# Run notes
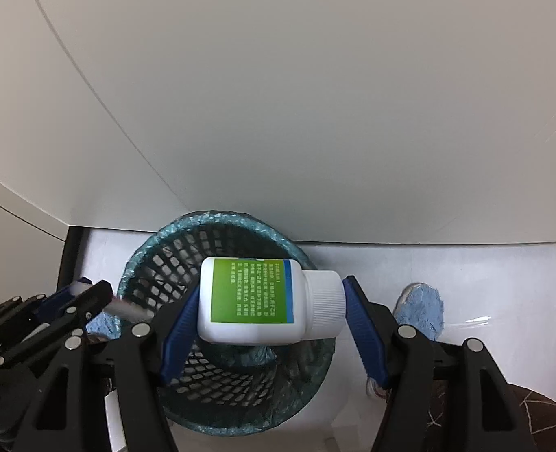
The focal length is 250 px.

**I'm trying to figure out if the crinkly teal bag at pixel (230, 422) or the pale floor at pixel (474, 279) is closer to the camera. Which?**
The crinkly teal bag, by the look of it.

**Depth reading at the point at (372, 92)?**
It's roughly 13.1 cm from the lens.

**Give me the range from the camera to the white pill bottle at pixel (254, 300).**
The camera is 10.1 cm from the white pill bottle at pixel (254, 300).

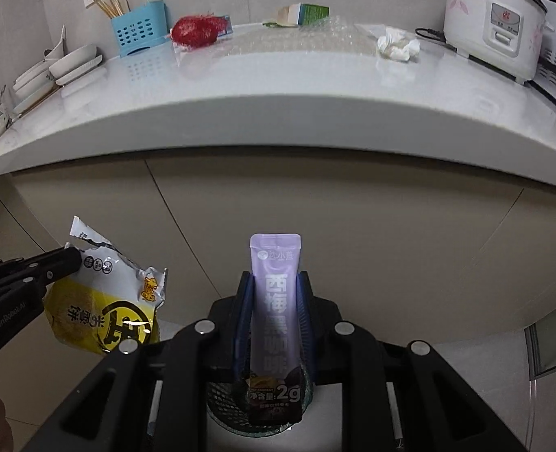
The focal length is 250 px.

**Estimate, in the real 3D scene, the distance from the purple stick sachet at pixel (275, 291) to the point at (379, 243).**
~17.0 cm

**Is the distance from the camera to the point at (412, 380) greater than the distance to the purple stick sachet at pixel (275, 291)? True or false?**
false

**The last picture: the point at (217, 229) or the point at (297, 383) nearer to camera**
I'd say the point at (297, 383).

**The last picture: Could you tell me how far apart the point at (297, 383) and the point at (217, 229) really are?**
Around 20.3 cm.

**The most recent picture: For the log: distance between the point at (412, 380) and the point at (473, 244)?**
About 26.0 cm.

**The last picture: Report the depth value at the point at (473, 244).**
Approximately 22.8 cm.

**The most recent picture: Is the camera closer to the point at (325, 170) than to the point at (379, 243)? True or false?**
true

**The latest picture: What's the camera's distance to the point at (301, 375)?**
Close to 10.7 cm.

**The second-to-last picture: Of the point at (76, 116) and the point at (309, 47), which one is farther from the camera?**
the point at (76, 116)

